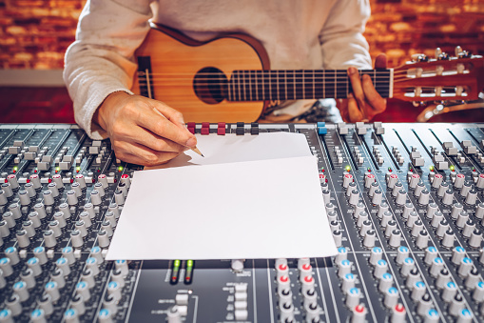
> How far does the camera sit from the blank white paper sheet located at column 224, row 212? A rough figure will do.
0.8 m
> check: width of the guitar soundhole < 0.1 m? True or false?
true
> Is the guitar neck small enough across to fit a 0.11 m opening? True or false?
true
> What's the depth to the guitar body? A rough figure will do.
1.2 m
